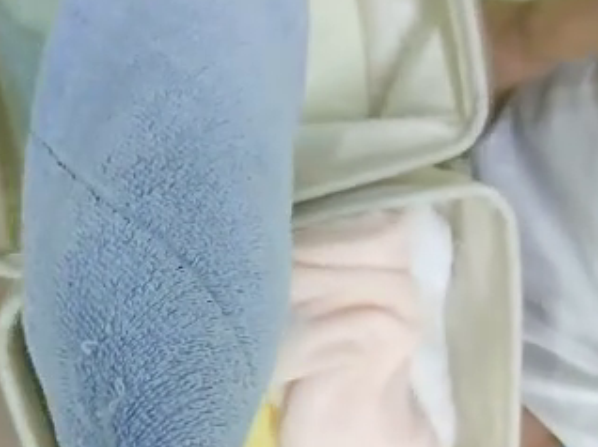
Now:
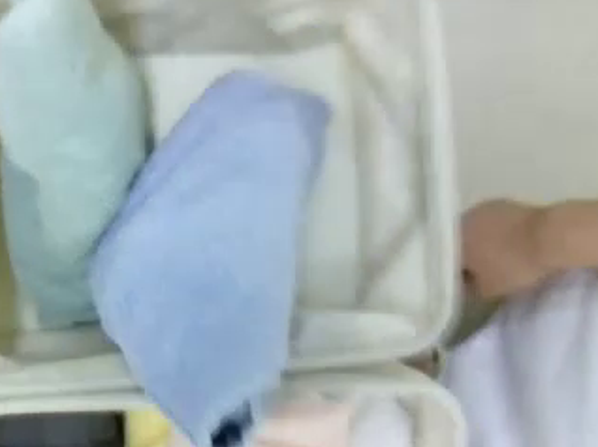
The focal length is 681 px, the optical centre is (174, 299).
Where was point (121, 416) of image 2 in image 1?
hidden
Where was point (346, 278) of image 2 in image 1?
[357, 89]
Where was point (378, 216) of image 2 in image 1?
[381, 24]
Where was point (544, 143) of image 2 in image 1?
out of view
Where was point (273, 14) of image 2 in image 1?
out of view
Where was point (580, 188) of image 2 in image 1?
out of view
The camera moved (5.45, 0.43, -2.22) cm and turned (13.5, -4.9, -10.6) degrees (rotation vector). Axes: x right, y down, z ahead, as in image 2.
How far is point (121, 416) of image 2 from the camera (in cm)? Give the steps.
Match in image 1: hidden, so can't triangulate
Depth ≈ 41.6 cm
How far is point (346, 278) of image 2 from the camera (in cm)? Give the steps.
Match in image 1: (357, 89)
Lens distortion: too large to triangulate
Depth ≈ 45.6 cm
